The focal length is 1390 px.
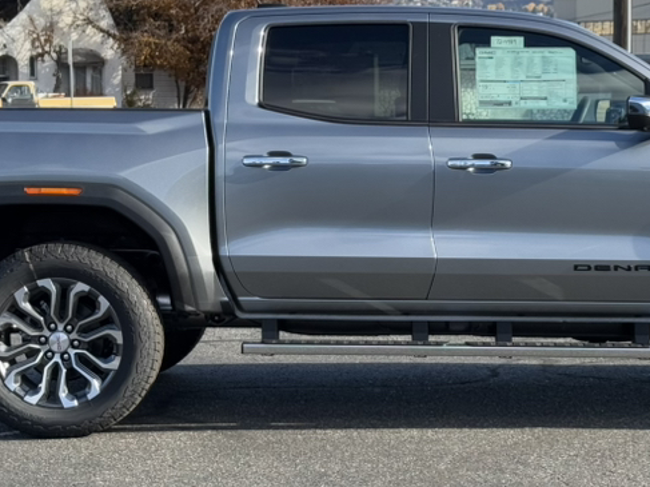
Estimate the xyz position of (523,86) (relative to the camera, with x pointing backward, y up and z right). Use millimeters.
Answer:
(-6603, 755, 954)

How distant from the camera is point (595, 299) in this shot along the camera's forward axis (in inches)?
254

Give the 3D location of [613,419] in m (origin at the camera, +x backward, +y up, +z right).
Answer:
(-6.89, -0.88, 1.43)

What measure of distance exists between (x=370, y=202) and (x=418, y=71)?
69 centimetres

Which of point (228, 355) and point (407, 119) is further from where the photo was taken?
point (228, 355)

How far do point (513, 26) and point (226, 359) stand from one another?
315 cm

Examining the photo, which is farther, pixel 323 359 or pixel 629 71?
pixel 323 359

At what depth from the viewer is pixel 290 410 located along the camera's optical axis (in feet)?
23.8

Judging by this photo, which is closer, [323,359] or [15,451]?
[15,451]

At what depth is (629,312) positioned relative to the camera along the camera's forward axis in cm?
649

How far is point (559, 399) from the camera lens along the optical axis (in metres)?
7.38

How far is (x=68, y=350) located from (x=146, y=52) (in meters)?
33.1

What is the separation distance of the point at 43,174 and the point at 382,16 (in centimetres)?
177

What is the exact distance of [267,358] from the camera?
8.85m

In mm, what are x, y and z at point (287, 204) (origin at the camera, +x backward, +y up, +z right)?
(-6480, 181, -173)

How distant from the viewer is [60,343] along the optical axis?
6615 mm

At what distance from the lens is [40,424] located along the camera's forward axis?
660 centimetres

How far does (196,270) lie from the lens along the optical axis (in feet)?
21.4

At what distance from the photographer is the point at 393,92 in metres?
6.60

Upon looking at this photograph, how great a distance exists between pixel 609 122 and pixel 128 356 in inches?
98.5

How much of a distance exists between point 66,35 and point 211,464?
174ft
